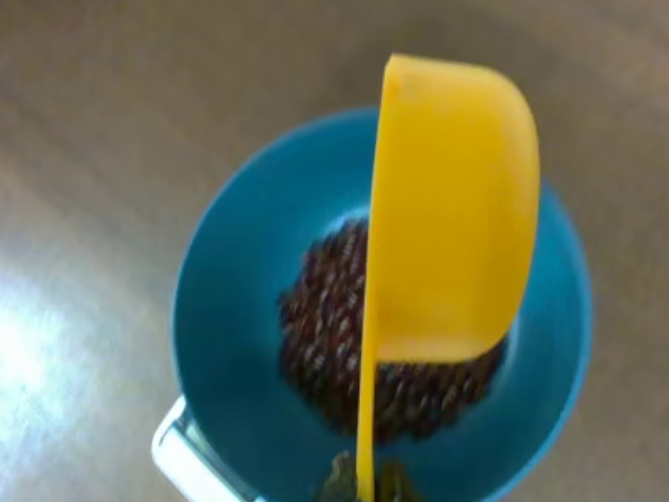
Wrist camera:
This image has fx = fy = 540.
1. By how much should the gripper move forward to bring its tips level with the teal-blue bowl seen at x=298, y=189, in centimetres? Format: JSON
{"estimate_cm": 18.7}
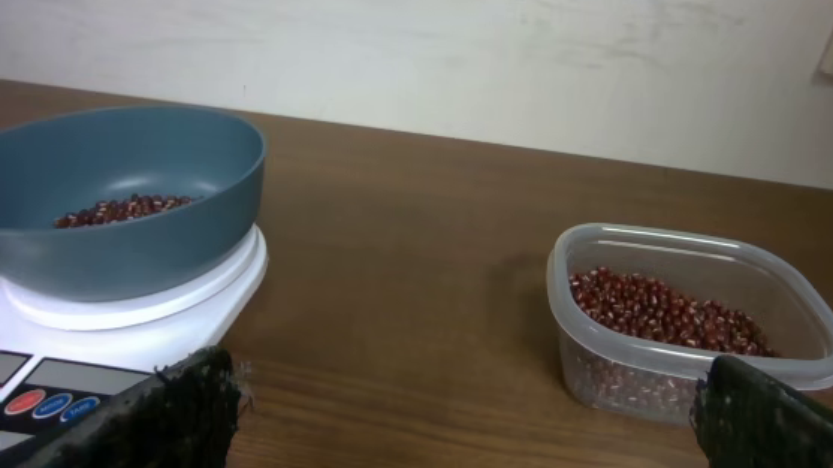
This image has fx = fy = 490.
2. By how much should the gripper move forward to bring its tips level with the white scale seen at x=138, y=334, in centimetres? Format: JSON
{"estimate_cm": 14.6}
